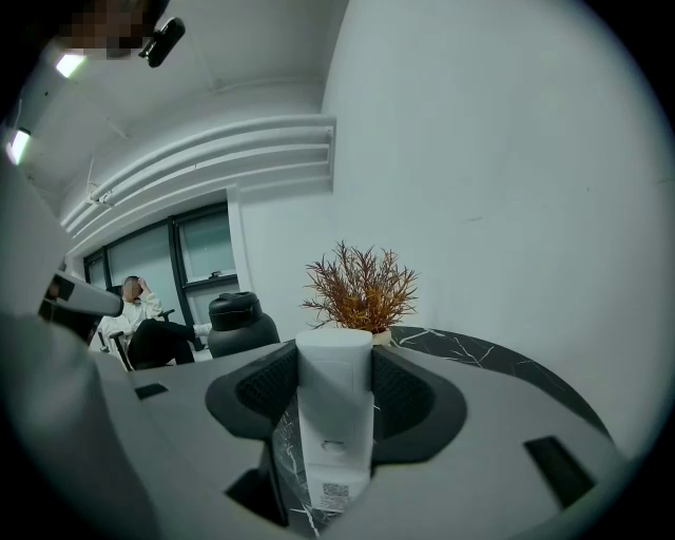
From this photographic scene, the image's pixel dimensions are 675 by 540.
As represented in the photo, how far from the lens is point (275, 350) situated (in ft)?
0.256

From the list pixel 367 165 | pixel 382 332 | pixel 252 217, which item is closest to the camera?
pixel 382 332

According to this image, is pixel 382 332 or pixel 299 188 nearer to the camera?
pixel 382 332

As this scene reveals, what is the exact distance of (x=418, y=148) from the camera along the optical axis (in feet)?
1.309

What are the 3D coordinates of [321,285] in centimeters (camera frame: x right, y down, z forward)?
(-3.1, 3.2, 30.7)

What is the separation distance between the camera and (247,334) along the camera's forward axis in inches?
9.09

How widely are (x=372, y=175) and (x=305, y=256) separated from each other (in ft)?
3.261

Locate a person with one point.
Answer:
(148,331)

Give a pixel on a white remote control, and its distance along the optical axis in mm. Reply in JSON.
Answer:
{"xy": [334, 411], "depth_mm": 78}

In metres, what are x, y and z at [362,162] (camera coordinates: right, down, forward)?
(0.138, -0.585, 0.779)

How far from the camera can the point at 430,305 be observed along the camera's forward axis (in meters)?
0.497

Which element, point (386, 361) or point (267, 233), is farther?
point (267, 233)

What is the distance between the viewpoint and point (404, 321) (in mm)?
670

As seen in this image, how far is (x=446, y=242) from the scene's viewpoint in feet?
1.304

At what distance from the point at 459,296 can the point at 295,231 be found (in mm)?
1390

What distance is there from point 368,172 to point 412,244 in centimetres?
46.5

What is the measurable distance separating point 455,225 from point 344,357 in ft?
1.462

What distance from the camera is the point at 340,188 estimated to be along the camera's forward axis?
1.240 m

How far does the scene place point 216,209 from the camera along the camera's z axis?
1.507m
